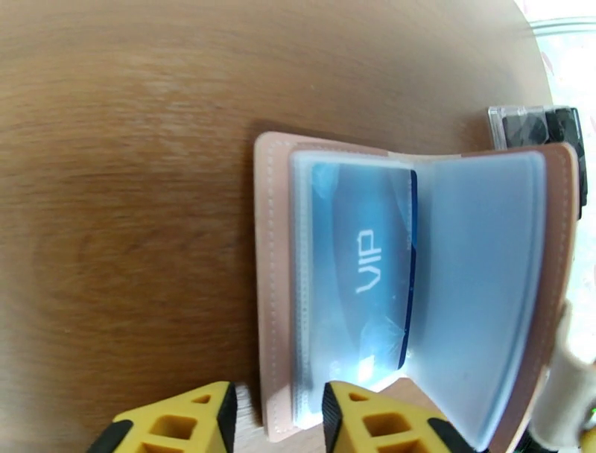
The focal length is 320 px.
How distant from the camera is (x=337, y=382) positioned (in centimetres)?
8.0

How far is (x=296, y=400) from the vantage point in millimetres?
97

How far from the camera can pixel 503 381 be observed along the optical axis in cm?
7.5

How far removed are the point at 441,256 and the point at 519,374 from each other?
0.171ft

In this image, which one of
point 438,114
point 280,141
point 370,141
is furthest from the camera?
point 438,114

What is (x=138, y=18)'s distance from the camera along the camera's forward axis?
0.213 ft

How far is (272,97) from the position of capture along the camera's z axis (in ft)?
0.292

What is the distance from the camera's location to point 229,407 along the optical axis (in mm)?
76

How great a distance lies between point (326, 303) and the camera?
0.086 metres

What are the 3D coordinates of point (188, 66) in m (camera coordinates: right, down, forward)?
(-0.027, -0.047, 0.075)

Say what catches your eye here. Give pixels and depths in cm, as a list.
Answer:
- blue VIP card (360,261): 9.0 cm
- table (134,186): 7.2 cm

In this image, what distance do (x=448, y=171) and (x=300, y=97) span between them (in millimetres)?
54

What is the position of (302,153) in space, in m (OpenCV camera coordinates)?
(0.005, -0.024, 0.090)

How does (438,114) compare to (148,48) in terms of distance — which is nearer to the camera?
(148,48)

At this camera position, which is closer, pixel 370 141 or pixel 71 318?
pixel 71 318

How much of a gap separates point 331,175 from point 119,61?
6.7 centimetres

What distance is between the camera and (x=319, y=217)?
3.27 inches

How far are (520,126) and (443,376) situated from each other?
0.181 meters
